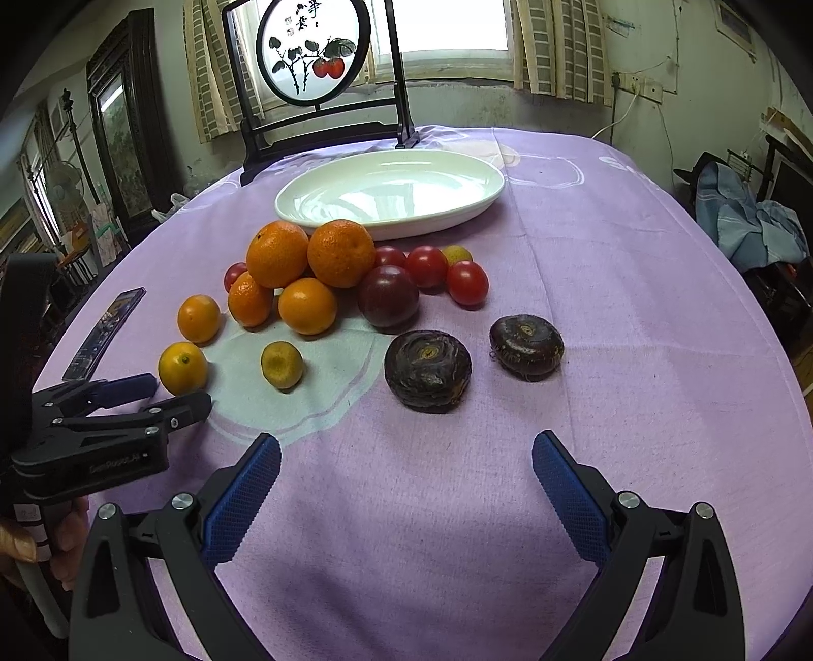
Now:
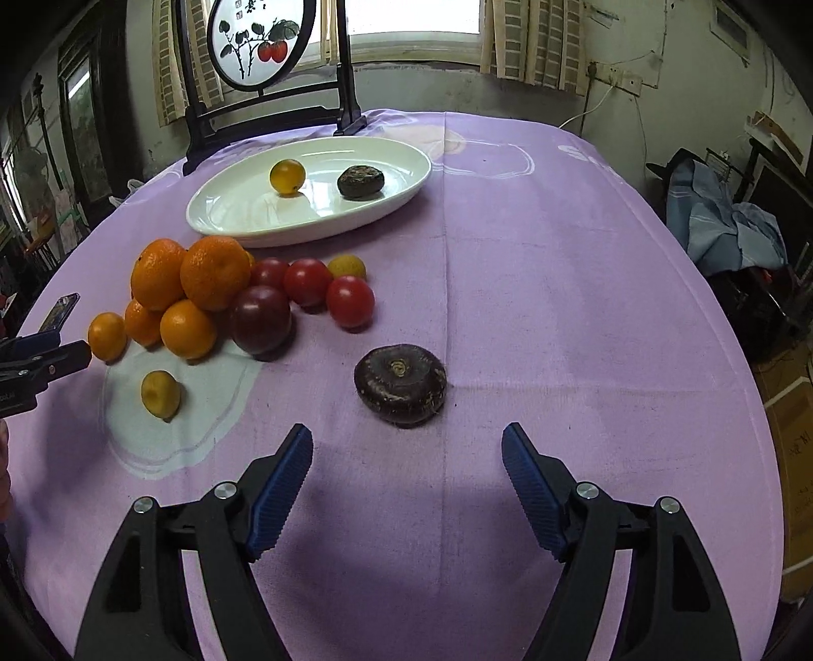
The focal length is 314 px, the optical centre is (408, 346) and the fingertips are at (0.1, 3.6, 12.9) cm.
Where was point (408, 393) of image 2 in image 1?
[541, 347]
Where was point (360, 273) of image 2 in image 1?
[470, 261]
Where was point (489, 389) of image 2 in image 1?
[591, 349]
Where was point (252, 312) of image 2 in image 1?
[388, 286]
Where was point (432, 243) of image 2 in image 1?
[517, 241]
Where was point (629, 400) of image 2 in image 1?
[691, 358]
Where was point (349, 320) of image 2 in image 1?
[469, 298]
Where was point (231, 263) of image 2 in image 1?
[362, 243]
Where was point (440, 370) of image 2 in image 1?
[558, 332]
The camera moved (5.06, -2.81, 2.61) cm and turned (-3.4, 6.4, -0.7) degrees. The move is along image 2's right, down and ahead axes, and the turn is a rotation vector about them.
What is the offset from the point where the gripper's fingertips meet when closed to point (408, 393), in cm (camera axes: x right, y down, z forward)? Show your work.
Same point in image 1: (541, 347)
Lens distortion: too large to triangulate
Depth by eye ≈ 13.2 cm
Right of the camera = (x - centre x) · depth / focal length = (408 - 408) · 13.2 / 314 = 0.0 cm
Down from the camera = (y - centre y) · depth / focal length = (393 - 346) · 13.2 / 314 = 2.0 cm
Offset = (right, down, depth) - fingertips = (0.0, 2.0, 13.2) - (0.1, 3.6, 12.9) = (-0.1, -1.6, 0.3) cm
Between the fingers? maybe
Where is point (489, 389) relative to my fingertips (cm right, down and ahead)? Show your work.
Same point in image 1: (591, 349)
Lens distortion: too large to triangulate
Depth by eye ≈ 15.0 cm
Right of the camera = (x - centre x) · depth / focal length = (489 - 408) · 15.0 / 314 = 3.9 cm
Down from the camera = (y - centre y) · depth / focal length = (389 - 346) · 15.0 / 314 = 2.1 cm
Offset = (right, down, depth) - fingertips = (3.9, 2.1, 15.0) - (0.1, 3.6, 12.9) = (3.8, -1.5, 2.1) cm
Between the fingers? no
